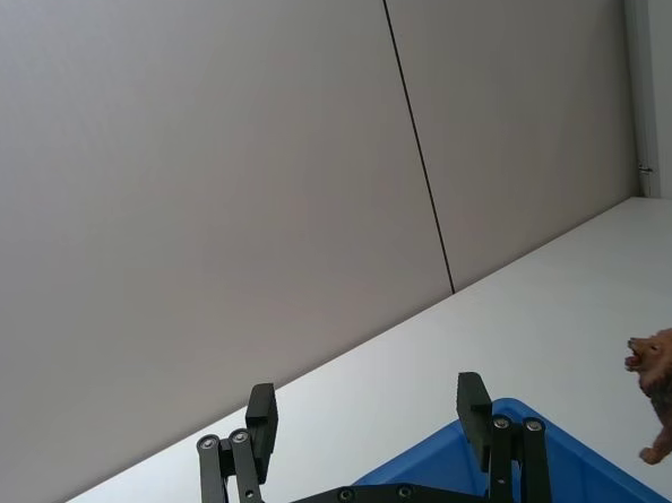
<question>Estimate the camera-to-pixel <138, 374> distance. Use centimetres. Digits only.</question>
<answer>49.0</answer>
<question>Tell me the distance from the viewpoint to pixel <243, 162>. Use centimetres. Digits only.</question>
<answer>50.2</answer>
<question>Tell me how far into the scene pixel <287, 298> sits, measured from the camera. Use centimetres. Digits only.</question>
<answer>55.4</answer>
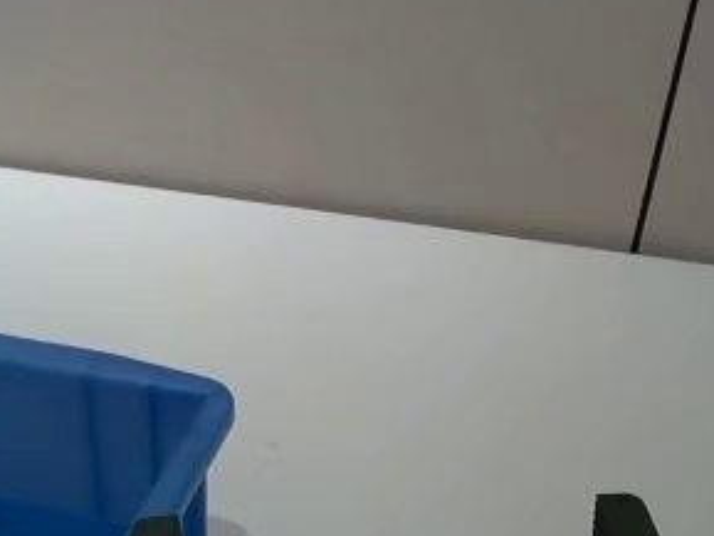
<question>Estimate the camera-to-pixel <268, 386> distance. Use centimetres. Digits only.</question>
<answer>45.0</answer>
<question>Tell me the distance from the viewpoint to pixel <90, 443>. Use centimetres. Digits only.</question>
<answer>34.5</answer>
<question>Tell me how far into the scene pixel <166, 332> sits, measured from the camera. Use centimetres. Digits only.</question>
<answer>48.1</answer>
